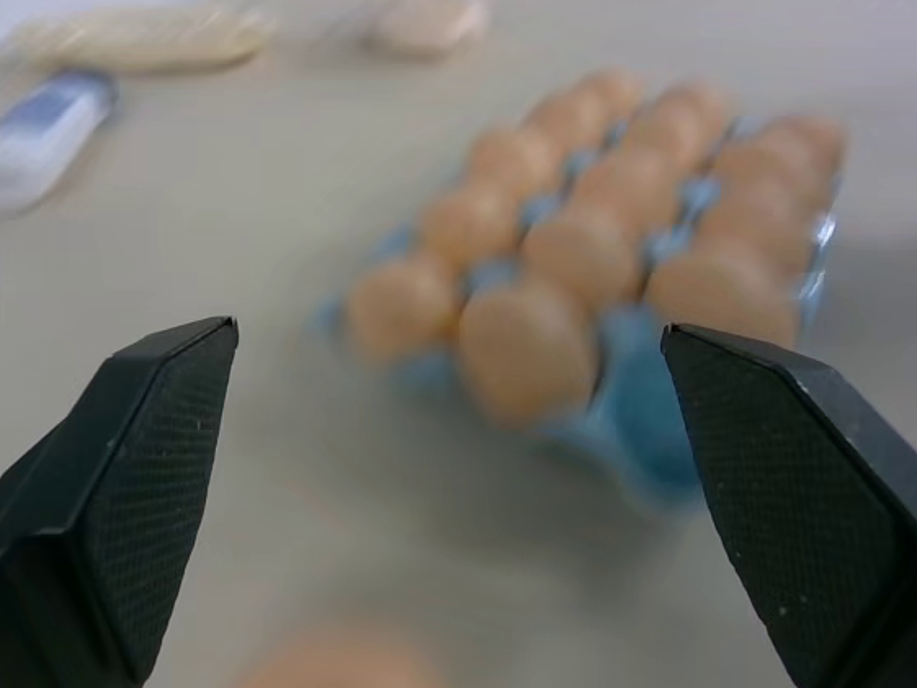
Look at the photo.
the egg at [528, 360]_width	38 millimeters.
